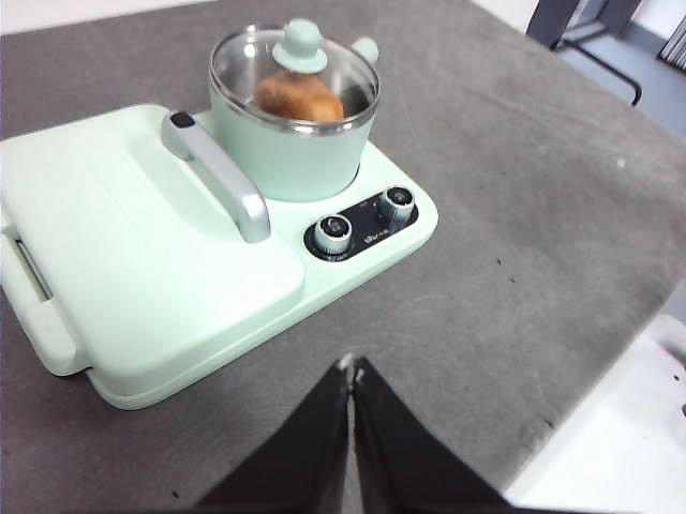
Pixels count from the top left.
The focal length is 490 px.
Along a one-metre shelf, which could you line up fewer of, end to end: the knob at pixel (332, 229) or the lid at pixel (255, 53)?
(a) the knob (b) the lid
=> (b) the lid
For a close-range photo scan at the same distance, which of the knob at pixel (332, 229) or the lid at pixel (255, 53) would take more shots to cover completely?
(a) the lid (b) the knob
=> (a) the lid
